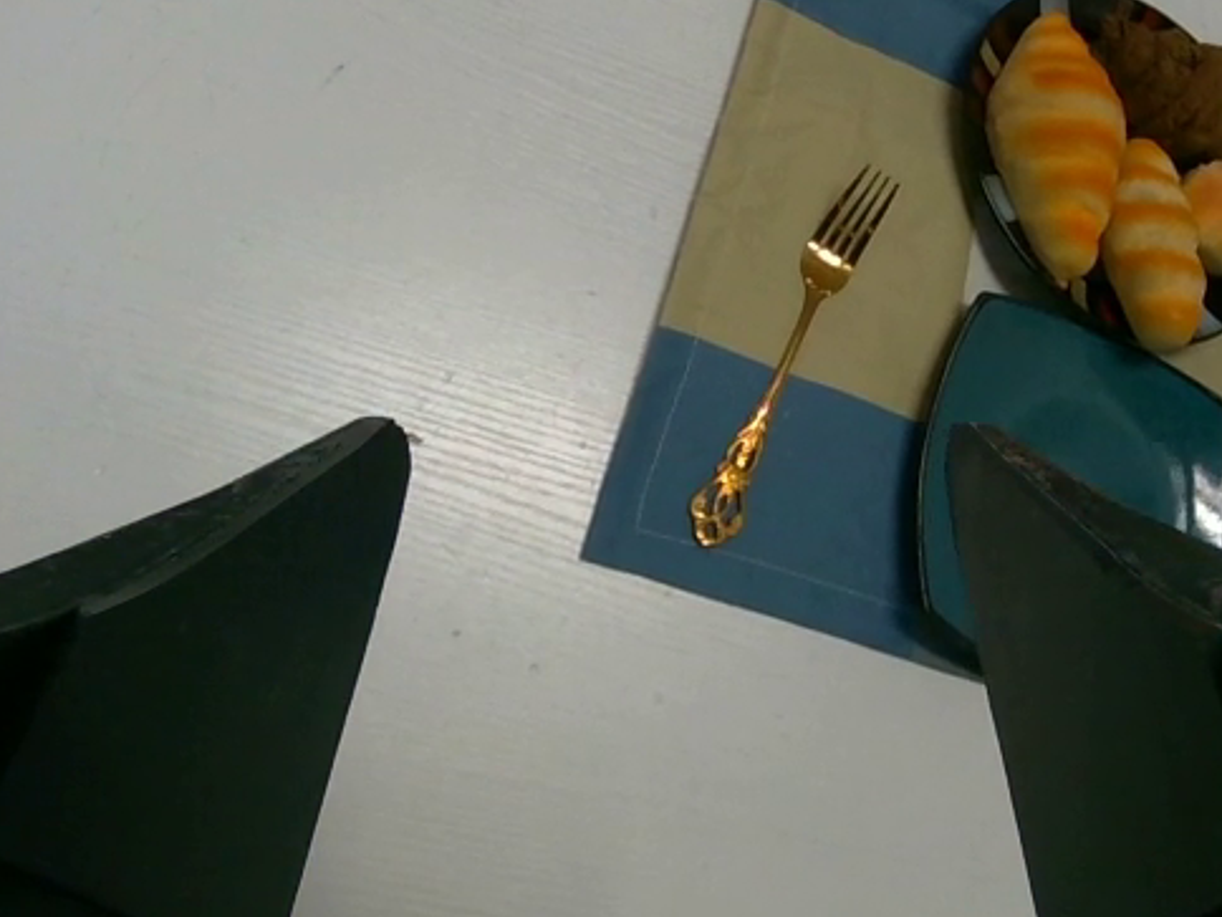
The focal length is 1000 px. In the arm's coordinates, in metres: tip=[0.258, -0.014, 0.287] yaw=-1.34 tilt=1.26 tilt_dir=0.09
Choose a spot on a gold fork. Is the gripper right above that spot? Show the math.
Gold fork: at (836, 246)
Where the gripper would land: (426, 589)
Offset right in the image ~ 0.182 m
Offset up in the image ~ 0.173 m
Image right, in the arm's axes = (cos(yaw), sin(yaw)) = (cos(-1.34), sin(-1.34)) = (0.229, -0.973)
Image up, in the arm's axes = (-sin(yaw), cos(yaw)) = (0.973, 0.229)
Move = offset right * image right + offset up * image up = 0.182 * (0.229, -0.973) + 0.173 * (0.973, 0.229) = (0.210, -0.137) m
Goal = tip + move = (0.258, -0.014) + (0.210, -0.137) = (0.468, -0.151) m
Distance to move = sqrt(0.210**2 + (-0.137)**2) = 0.251 m
Lined up (within 0.02 m)? 0.251 >= 0.02, so no
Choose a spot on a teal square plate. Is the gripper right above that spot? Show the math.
Teal square plate: at (1134, 428)
Where the gripper would land: (426, 589)
Offset right in the image ~ 0.346 m
Offset up in the image ~ 0.092 m
Image right, in the arm's axes = (cos(yaw), sin(yaw)) = (cos(-1.34), sin(-1.34)) = (0.229, -0.973)
Image up, in the arm's axes = (-sin(yaw), cos(yaw)) = (0.973, 0.229)
Move = offset right * image right + offset up * image up = 0.346 * (0.229, -0.973) + 0.092 * (0.973, 0.229) = (0.169, -0.316) m
Goal = tip + move = (0.258, -0.014) + (0.169, -0.316) = (0.427, -0.330) m
Distance to move = sqrt(0.169**2 + (-0.316)**2) = 0.358 m
Lined up (within 0.02 m)? 0.358 >= 0.02, so no
